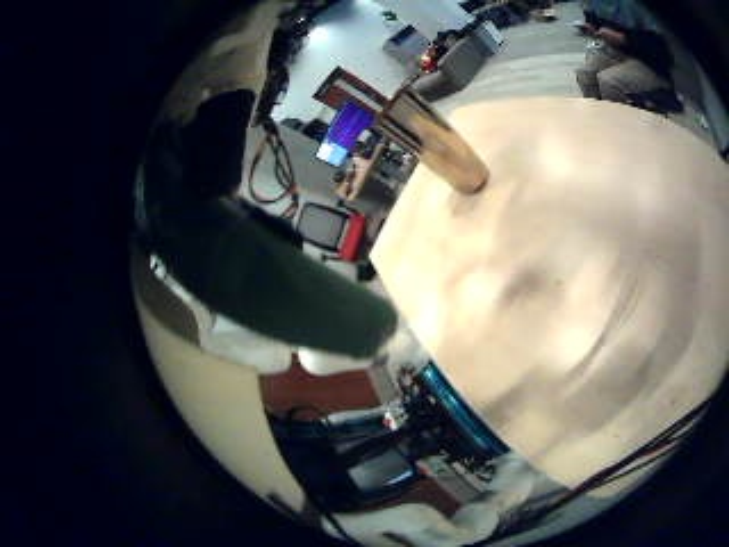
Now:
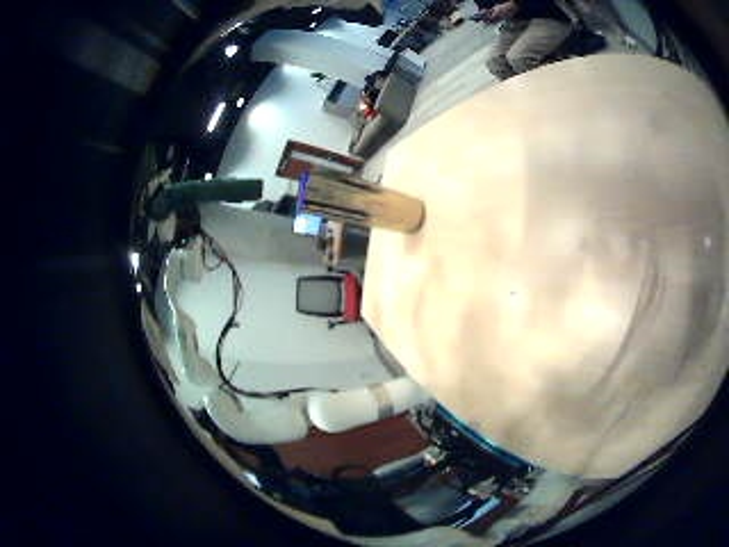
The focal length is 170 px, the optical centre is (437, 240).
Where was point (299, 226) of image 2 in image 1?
[323, 153]
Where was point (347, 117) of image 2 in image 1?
[404, 63]
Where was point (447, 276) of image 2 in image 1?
[494, 247]
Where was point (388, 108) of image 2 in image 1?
[451, 68]
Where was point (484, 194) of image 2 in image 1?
[557, 187]
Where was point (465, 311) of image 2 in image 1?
[504, 284]
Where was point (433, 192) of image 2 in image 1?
[501, 164]
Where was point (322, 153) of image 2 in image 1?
[367, 90]
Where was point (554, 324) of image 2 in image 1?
[584, 319]
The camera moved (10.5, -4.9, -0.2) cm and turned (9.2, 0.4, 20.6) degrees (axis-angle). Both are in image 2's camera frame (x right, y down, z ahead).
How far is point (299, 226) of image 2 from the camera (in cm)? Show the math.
In image 1: (323, 153)
Lens distortion: too large to triangulate
Depth by eye: about 162.2 cm
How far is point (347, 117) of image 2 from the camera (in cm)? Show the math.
In image 1: (404, 63)
Lens distortion: too large to triangulate
Depth by eye: about 302.4 cm
